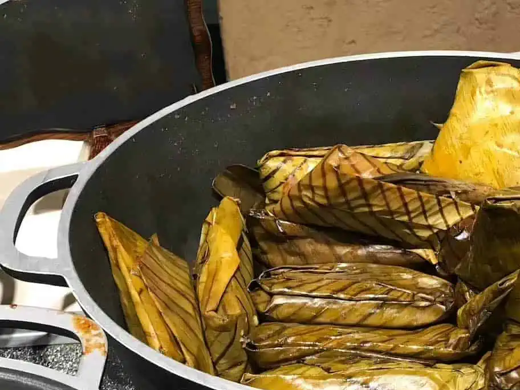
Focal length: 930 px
Depth of the tamale wrapped in banana leaf at pixel (376, 380) from the viewer in meters?
0.594 m

